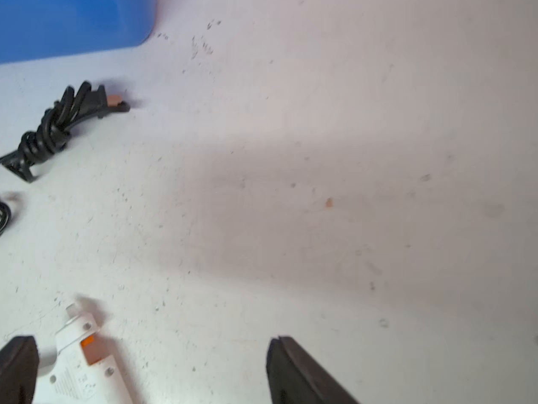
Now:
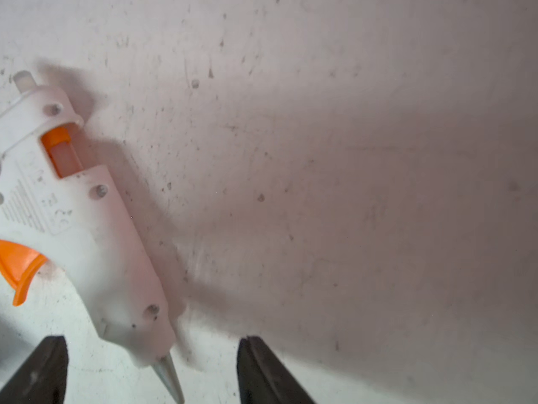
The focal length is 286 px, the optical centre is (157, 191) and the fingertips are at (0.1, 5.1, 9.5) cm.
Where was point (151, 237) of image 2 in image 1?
[137, 398]
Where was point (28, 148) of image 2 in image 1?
[73, 348]
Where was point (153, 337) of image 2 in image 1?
out of view
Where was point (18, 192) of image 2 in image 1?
[65, 374]
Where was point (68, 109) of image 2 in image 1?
[94, 324]
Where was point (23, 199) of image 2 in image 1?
[67, 379]
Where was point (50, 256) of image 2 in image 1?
out of view
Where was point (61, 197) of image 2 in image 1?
[89, 376]
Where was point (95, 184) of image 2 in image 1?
[107, 367]
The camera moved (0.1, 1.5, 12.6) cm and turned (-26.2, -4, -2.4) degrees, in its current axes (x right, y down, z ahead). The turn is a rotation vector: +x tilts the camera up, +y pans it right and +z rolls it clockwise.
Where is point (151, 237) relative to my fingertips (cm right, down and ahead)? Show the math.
In image 1: (137, 398)
Lens distortion: small
Corrected for the turn = (137, 398) rotated by (26.2, 4, 2.4) degrees = (154, 239)
Disparity in x = 154 − 151 = 3 px, too small to triangulate
Estimated depth ≈ 12.1 cm
Right of the camera ≈ -0.3 cm
Down from the camera ≈ 1.8 cm
Offset = (right, down, depth) − fingertips = (-0.3, 1.8, 12.1) − (0.1, 5.1, 9.5) = (-0.4, -3.3, 2.6) cm
Between the fingers? no
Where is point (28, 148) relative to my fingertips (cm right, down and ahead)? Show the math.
In image 1: (73, 348)
Lens distortion: small
Corrected for the turn = (73, 348) rotated by (26.2, 4, 2.4) degrees = (100, 200)
Disparity in x = 100 − 28 = 72 px
Pixels from centre = 100 − 157 = -57 px
Depth = (focal length × move right − pixels from centre × move ahead) ÷ disparity = (286 × 0.1 − (-57) × 12.6) ÷ 72 = (28.6 − (-718.2)) ÷ 72 = 746.8 ÷ 72 = 10.4 cm
Right of the camera ≈ -4.7 cm
Down from the camera ≈ -1.4 cm
Offset = (right, down, depth) − fingertips = (-4.7, -1.4, 10.4) − (0.1, 5.1, 9.5) = (-4.8, -6.5, 0.9) cm
Between the fingers? no
